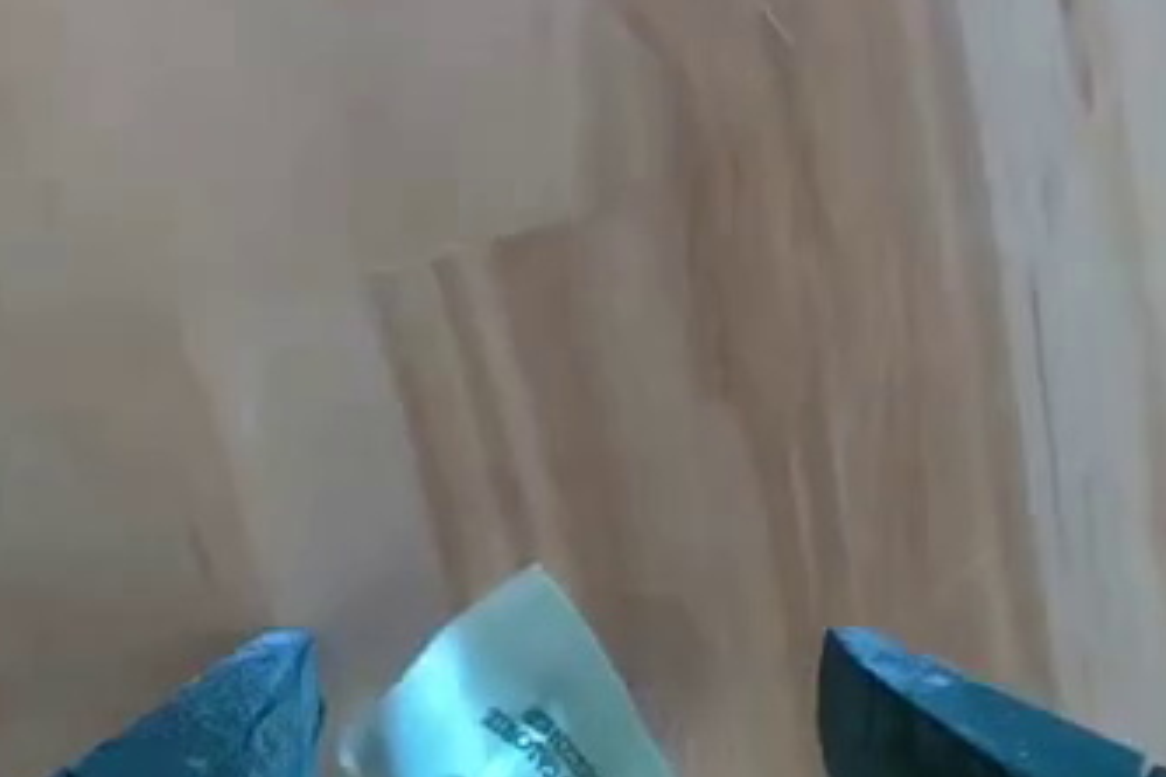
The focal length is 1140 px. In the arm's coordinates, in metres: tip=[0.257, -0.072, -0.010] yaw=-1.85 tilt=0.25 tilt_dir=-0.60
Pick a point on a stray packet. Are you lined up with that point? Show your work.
Stray packet: at (502, 750)
Going straight down, the gripper lands at: (579, 661)
Gap right in the picture ≈ -0.008 m
Gap up in the picture ≈ -0.009 m
Picture right, in the arm's axes = (cos(yaw), sin(yaw)) = (cos(-1.85), sin(-1.85)) = (-0.276, -0.961)
Picture up, in the arm's axes = (-sin(yaw), cos(yaw)) = (0.961, -0.276)
Move = gap right * picture right + gap up * picture up = -0.008 * (-0.276, -0.961) + (-0.009) * (0.961, -0.276) = (-0.006, 0.010) m
New position = tip + move = (0.257, -0.072) + (-0.006, 0.010) = (0.251, -0.062) m
Distance to move = sqrt((-0.006)^2 + 0.010^2) = 0.012 m
Lined up (within 0.02 m)? 0.012 < 0.02, so yes
